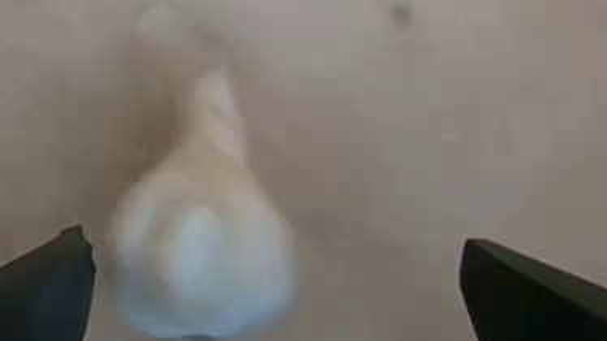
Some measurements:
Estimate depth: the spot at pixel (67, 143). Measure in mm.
Approx. 139 mm

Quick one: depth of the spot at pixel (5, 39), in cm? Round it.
Approx. 13 cm

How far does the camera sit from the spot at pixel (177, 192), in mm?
Approx. 119 mm

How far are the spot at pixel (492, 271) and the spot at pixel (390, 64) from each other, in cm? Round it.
Approx. 7 cm

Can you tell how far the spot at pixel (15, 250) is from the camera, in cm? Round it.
Approx. 14 cm

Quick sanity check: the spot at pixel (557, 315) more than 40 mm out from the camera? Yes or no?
Yes

